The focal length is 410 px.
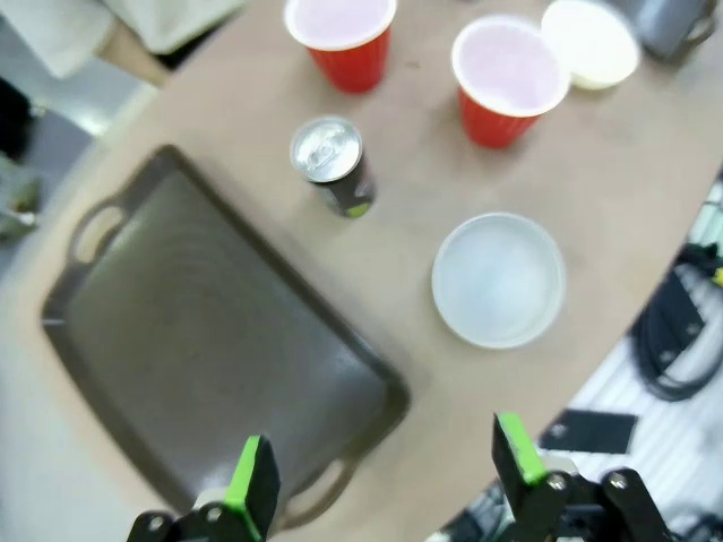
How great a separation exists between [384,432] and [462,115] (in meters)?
0.327

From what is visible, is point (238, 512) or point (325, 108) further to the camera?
point (325, 108)

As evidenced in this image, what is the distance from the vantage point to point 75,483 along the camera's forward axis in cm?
36.3

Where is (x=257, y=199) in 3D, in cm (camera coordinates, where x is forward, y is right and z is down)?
(39.3, -10.3, -7.1)

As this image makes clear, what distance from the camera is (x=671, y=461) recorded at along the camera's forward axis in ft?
1.655

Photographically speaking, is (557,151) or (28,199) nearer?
(557,151)

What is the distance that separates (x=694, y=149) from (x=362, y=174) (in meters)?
0.472

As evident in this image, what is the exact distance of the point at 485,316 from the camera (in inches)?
15.33

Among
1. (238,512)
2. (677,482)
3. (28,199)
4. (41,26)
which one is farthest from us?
(28,199)

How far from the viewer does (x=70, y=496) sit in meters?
0.363

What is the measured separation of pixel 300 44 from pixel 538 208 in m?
0.317

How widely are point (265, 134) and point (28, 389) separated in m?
0.421

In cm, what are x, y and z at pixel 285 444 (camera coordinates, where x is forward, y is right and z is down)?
(36.6, -7.2, 16.6)

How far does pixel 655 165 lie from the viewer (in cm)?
41.1

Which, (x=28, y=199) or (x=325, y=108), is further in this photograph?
(x=28, y=199)

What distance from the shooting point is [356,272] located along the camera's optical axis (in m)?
0.390

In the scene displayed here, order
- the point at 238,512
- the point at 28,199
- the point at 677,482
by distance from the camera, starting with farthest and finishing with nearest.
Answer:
the point at 28,199
the point at 677,482
the point at 238,512

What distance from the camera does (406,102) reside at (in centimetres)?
40.9

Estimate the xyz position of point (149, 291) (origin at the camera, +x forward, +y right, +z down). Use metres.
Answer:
(0.377, -0.213, 0.020)

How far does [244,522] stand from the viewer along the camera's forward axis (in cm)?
8.4

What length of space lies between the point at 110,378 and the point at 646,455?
78.2 cm

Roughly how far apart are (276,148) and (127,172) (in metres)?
0.171

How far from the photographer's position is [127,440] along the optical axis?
1.187ft
